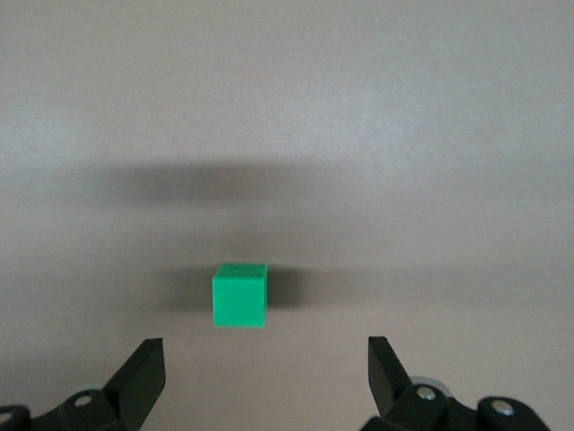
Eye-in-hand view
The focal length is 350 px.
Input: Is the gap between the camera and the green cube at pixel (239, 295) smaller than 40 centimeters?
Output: Yes
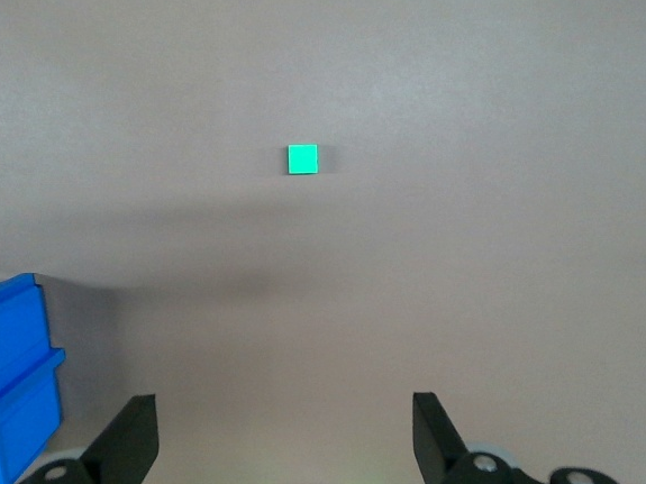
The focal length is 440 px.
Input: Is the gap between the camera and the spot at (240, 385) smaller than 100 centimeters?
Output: Yes
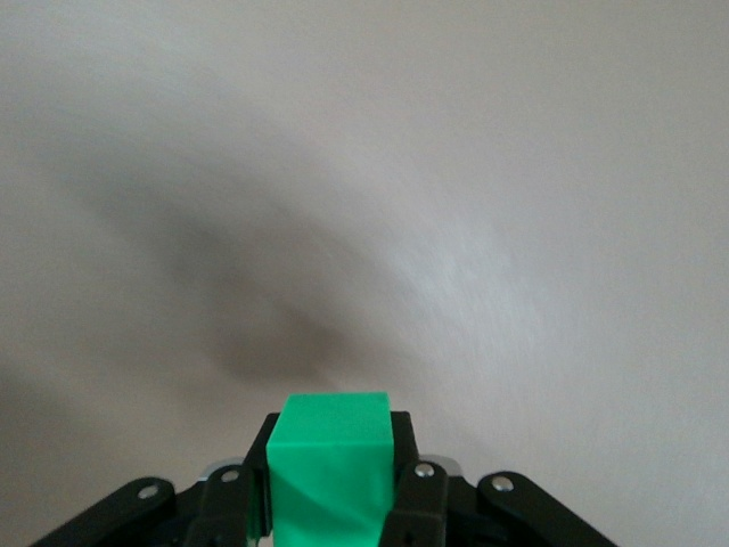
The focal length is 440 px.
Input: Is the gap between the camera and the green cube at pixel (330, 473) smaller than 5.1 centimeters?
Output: No
